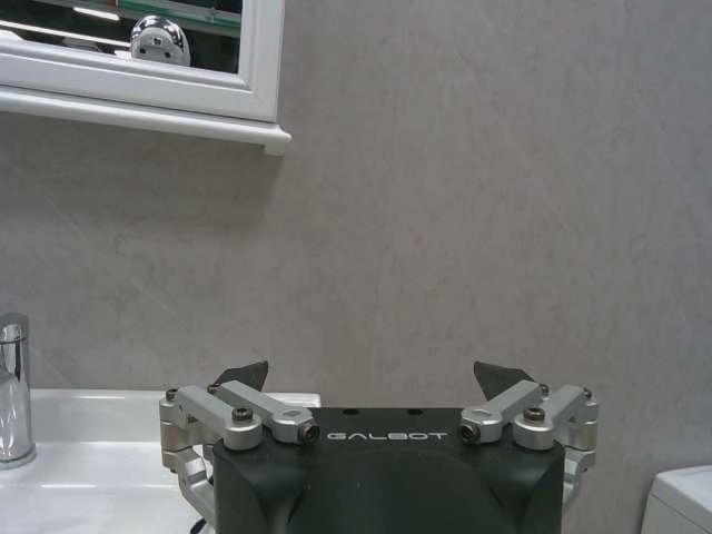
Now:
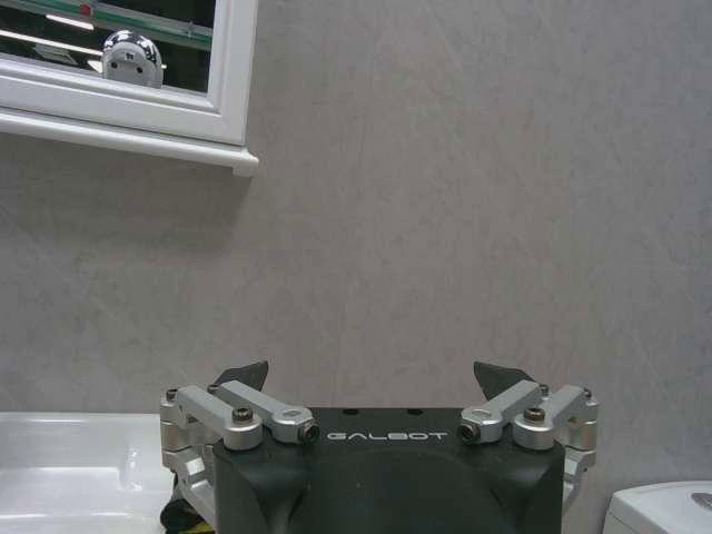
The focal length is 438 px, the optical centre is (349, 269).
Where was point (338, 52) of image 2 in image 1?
[368, 24]
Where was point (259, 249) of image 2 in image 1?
[292, 228]
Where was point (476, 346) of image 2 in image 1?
[512, 325]
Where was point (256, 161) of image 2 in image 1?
[288, 138]
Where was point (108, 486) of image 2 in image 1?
[153, 460]
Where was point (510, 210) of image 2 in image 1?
[547, 184]
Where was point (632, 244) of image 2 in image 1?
[678, 216]
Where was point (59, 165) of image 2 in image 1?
[95, 148]
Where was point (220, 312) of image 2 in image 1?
[255, 291]
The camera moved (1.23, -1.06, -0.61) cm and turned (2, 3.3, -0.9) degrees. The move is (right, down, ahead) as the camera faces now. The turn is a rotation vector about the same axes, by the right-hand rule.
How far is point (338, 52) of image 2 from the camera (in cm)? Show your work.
Match in image 1: (368, 24)
Lens distortion: small
Without the rotation = (368, 24) rotated by (-2, -3.3, 0.9) degrees = (346, 44)
Disparity in x = 346 - 338 = 8 px, too small to triangulate
Estimated depth ≈ 65.4 cm
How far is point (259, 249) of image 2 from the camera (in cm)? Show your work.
Match in image 1: (292, 228)
Lens distortion: small
Without the rotation = (292, 228) rotated by (-2, -3.3, 0.9) degrees = (267, 242)
Disparity in x = 267 - 259 = 8 px, too small to triangulate
Estimated depth ≈ 66.0 cm
